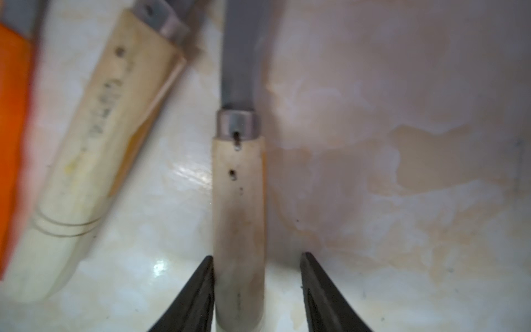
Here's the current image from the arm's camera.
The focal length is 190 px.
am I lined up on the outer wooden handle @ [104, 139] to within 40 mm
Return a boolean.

False

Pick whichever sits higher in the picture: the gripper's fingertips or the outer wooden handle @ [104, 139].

The outer wooden handle @ [104, 139]

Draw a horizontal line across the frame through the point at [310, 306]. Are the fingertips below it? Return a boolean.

False

